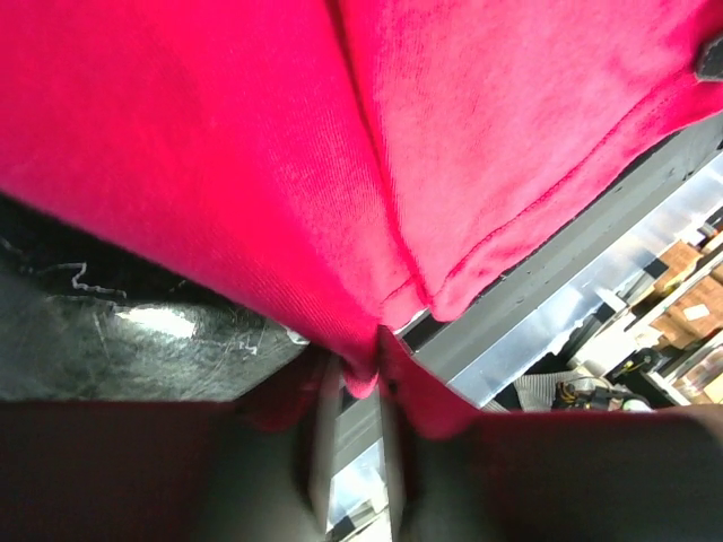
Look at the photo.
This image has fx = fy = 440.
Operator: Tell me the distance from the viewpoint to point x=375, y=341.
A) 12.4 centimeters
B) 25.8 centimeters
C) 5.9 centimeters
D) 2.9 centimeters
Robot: A
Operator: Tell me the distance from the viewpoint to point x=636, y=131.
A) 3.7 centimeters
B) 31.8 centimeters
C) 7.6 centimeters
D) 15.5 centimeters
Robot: D
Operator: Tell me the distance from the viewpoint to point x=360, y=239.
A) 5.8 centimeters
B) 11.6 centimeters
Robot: B
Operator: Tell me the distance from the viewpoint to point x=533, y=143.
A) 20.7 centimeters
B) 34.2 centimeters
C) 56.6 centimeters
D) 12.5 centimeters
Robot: D
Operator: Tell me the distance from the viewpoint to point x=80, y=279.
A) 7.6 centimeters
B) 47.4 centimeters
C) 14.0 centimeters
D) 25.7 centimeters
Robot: A
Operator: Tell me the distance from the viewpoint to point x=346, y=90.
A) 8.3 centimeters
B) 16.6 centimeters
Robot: A
